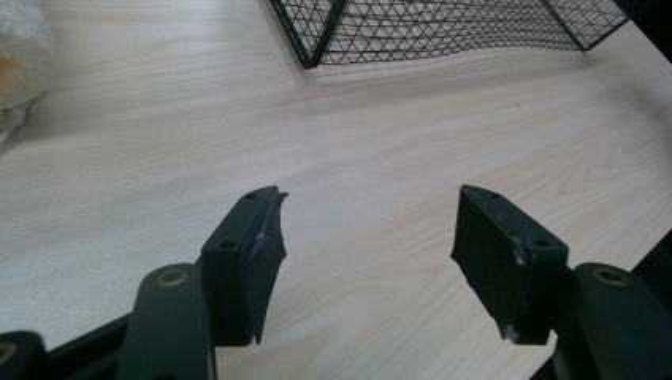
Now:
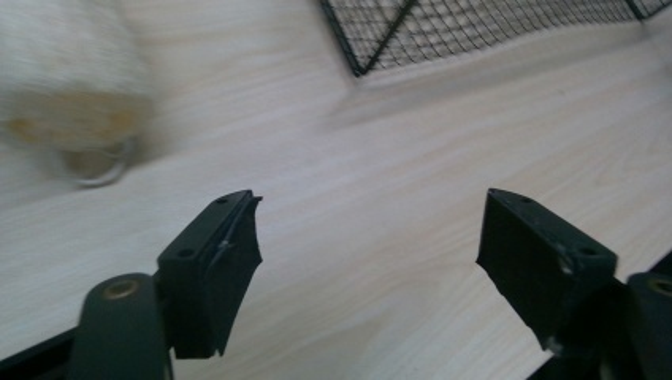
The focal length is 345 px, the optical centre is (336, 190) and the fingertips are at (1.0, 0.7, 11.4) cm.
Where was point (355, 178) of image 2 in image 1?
[303, 171]
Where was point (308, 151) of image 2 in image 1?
[249, 140]
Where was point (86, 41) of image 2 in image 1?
out of view
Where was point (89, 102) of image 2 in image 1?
out of view
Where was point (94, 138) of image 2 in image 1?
out of view
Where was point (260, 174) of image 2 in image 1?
[192, 160]
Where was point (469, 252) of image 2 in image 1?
[432, 255]
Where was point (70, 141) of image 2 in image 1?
out of view
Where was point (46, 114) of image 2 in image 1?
out of view
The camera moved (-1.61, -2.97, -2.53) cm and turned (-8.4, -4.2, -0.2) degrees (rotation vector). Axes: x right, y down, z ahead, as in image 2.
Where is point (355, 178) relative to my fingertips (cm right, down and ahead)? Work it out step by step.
Match in image 1: (303, 171)
Lens distortion: small
Without the rotation = (303, 171) rotated by (8.4, 4.2, 0.2) degrees = (328, 120)
Shift in y = 120 - 178 = -58 px
Pixels from centre = 120 - 190 = -70 px
Depth = (focal length * move down - pixels from centre * move ahead) / shift = (345 * (-2.97) - (-70) * (-2.53)) / (-58) = (-1024.65 - 177.1) / (-58) = -1201.75 / (-58) = 20.7 cm
Right of the camera = (x - centre x) * depth / focal length = (355 - 336) * 20.7 / 345 = 1.1 cm
Down from the camera = (y - centre y) * depth / focal length = (178 - 190) * 20.7 / 345 = -0.7 cm
Offset = (right, down, depth) - fingertips = (1.1, -0.7, 20.7) - (1.0, 0.7, 11.4) = (0.1, -1.4, 9.3) cm
Would closing now pinch that exact spot? no
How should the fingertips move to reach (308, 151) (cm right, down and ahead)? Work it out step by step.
Match in image 1: (249, 140)
Lens distortion: small
Without the rotation = (249, 140) rotated by (8.4, 4.2, 0.2) degrees = (273, 88)
Shift in y = 88 - 151 = -63 px
Pixels from centre = 88 - 190 = -102 px
Depth = (focal length * move down - pixels from centre * move ahead) / shift = (345 * (-2.97) - (-102) * (-2.53)) / (-63) = (-1024.65 - 258.06) / (-63) = -1282.71 / (-63) = 20.4 cm
Right of the camera = (x - centre x) * depth / focal length = (308 - 336) * 20.4 / 345 = -1.7 cm
Down from the camera = (y - centre y) * depth / focal length = (151 - 190) * 20.4 / 345 = -2.3 cm
Offset = (right, down, depth) - fingertips = (-1.7, -2.3, 20.4) - (1.0, 0.7, 11.4) = (-2.7, -3.0, 9.0) cm
Would closing now pinch that exact spot? no
